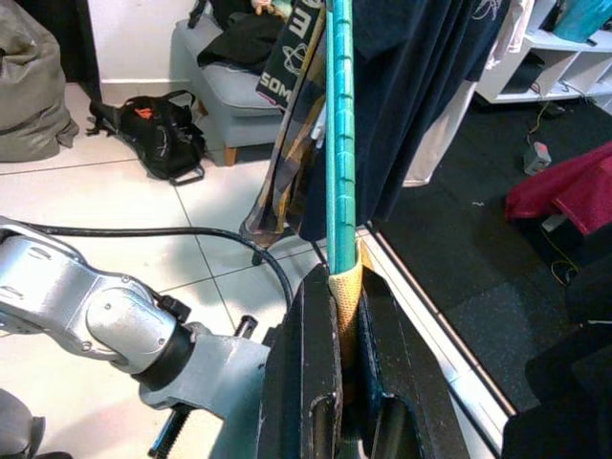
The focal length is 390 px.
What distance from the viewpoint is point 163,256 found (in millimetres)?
1116

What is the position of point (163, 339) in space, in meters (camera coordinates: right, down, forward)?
(-0.098, 0.082, 0.267)

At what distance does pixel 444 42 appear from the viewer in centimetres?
61.4

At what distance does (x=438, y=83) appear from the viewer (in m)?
0.676

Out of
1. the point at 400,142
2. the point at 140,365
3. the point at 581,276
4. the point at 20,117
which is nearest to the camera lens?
the point at 140,365

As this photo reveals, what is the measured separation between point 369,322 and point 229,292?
1056mm

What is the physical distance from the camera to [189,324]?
0.995ft

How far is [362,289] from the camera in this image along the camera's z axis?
0.271ft

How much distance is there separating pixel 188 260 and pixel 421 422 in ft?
3.699

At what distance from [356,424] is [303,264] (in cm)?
115.0

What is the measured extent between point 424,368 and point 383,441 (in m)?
0.015

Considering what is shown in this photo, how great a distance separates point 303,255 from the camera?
1.243 m

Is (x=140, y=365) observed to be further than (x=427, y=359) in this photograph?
Yes

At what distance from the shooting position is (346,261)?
82 millimetres

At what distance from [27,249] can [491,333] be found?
49.57 inches

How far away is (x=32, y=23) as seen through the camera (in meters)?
1.120

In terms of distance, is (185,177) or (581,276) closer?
(581,276)

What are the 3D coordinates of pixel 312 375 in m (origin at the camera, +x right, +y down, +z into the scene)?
(0.001, 0.026, 0.065)

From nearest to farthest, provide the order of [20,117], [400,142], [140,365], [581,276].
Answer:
[140,365], [581,276], [400,142], [20,117]

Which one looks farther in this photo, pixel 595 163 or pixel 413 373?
pixel 595 163

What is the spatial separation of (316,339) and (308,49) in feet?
1.693

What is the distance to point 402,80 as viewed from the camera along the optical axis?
608 millimetres

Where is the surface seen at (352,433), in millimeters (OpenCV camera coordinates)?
(9, 42, 75)
